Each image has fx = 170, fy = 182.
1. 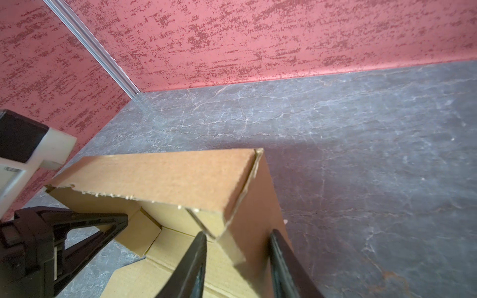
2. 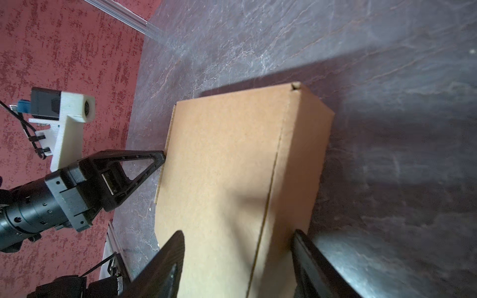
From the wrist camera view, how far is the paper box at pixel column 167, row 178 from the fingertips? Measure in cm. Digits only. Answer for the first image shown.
5.0

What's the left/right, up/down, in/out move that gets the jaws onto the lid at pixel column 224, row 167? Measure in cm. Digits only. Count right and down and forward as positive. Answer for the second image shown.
(-0.6, -1.8, 4.1)

